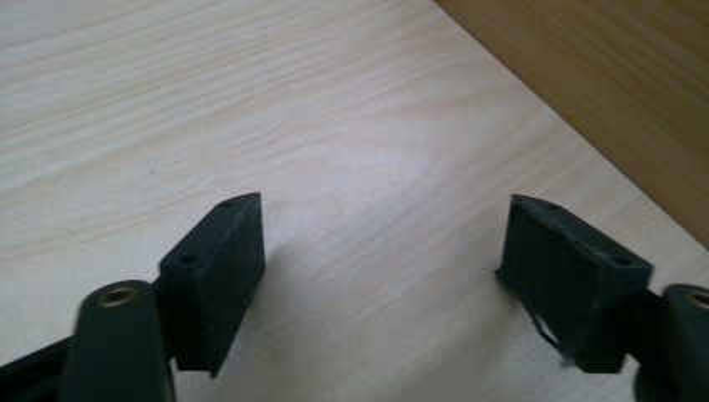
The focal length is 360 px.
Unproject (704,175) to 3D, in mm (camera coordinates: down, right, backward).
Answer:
(-7, 95, -97)

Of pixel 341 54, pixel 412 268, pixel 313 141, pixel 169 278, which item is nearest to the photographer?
pixel 169 278

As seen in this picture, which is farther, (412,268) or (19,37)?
(19,37)

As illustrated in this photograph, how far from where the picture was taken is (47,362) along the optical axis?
0.06 metres

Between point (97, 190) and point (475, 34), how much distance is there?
15.3 cm

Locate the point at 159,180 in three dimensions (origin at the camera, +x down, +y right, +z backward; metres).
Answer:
(-0.007, -0.064, -0.119)

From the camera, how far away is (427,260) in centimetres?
10.5

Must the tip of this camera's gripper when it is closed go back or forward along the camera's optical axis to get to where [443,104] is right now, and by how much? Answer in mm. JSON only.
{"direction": "forward", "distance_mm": 21}

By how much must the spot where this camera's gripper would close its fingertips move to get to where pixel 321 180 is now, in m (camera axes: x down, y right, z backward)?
(-0.014, -0.020, -0.005)

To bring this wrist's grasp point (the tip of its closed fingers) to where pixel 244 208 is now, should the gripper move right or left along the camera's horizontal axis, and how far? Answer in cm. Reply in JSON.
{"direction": "left", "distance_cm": 3.5}

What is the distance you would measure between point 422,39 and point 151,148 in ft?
0.38

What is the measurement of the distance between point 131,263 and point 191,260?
0.05 meters

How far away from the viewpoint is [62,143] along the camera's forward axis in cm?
12.7

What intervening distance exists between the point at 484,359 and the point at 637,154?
0.08 m

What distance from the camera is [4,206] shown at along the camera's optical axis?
11.5 centimetres

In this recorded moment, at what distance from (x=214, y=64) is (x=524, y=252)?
13.2cm

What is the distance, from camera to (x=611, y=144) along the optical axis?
117mm

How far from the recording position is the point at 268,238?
0.357 ft

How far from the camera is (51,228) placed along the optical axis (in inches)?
4.37

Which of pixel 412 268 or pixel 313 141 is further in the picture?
pixel 313 141

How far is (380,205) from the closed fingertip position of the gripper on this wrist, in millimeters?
6

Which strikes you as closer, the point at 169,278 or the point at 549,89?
the point at 169,278

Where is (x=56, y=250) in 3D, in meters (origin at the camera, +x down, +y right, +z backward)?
(0.015, -0.089, -0.108)

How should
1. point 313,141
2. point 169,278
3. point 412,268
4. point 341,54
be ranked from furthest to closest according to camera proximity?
point 341,54 > point 313,141 > point 412,268 > point 169,278

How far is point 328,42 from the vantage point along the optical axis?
0.498 feet

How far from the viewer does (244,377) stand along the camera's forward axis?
9.0 centimetres

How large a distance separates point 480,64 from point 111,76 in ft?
0.48
